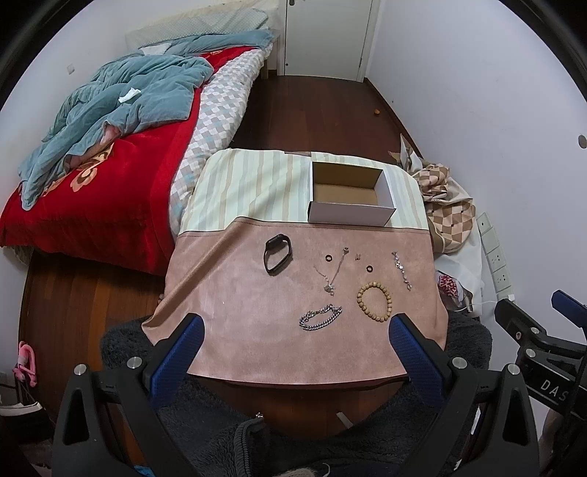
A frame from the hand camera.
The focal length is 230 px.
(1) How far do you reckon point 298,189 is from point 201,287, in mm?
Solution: It comes to 306 mm.
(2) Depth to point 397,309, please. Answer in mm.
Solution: The camera is 400 mm from point 397,309.
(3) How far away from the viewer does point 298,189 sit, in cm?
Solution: Somewhere near 51.6 cm.
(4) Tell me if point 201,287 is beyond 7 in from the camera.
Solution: yes
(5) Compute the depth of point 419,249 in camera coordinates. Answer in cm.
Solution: About 46.3 cm.
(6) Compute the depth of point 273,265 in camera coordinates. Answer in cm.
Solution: Around 43.0 cm.
